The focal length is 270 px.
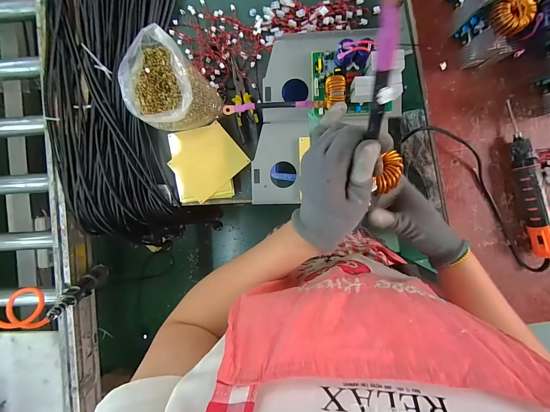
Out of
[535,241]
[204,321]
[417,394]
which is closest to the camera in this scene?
[417,394]

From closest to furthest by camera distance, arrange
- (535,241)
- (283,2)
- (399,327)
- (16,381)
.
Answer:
(399,327), (535,241), (283,2), (16,381)

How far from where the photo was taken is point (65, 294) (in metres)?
0.624

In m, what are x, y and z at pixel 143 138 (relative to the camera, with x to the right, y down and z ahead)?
(-0.301, -0.156, 0.625)

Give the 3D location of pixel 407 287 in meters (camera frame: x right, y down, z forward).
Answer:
(0.122, 0.075, 0.252)

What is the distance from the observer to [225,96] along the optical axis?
0.648 metres

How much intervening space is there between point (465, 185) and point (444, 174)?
48mm

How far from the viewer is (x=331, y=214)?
24.9 centimetres

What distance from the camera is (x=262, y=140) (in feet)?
1.846

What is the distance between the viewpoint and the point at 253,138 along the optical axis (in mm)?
648

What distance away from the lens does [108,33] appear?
647mm

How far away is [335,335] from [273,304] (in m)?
0.057

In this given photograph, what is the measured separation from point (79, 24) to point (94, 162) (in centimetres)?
32.9

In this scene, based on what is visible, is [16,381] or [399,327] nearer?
[399,327]

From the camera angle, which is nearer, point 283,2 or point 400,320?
point 400,320

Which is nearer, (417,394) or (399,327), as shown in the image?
(417,394)

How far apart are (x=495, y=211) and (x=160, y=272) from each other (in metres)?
1.414

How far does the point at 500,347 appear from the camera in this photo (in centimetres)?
20.3

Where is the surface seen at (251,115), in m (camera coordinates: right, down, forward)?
(-0.054, -0.211, 0.635)

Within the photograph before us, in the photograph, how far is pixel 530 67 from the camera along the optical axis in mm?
529

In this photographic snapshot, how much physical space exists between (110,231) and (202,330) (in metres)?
0.530

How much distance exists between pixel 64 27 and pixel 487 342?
95.2cm

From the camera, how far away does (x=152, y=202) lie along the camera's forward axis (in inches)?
25.79
